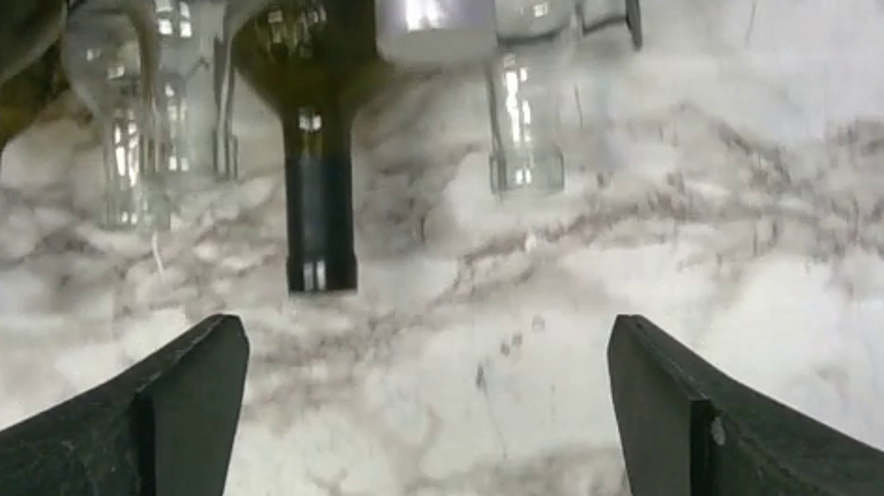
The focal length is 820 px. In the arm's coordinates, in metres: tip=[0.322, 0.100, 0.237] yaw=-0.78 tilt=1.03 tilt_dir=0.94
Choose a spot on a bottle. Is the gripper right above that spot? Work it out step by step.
Bottle: at (304, 47)
Where the gripper would land: (573, 339)
Offset right in the picture ~ -0.096 m
Offset up in the picture ~ 0.117 m
Picture right, in the arm's axes = (cos(yaw), sin(yaw)) = (cos(-0.78), sin(-0.78)) = (0.711, -0.703)
Picture up, in the arm's axes = (-sin(yaw), cos(yaw)) = (0.703, 0.711)
Move = offset right * picture right + offset up * picture up = -0.096 * (0.711, -0.703) + 0.117 * (0.703, 0.711) = (0.014, 0.151) m
Target = tip + move = (0.322, 0.100) + (0.014, 0.151) = (0.336, 0.251) m
Length of the move = sqrt(0.014**2 + 0.151**2) = 0.152 m
Lined up (within 0.02 m)? 0.152 >= 0.02, so no
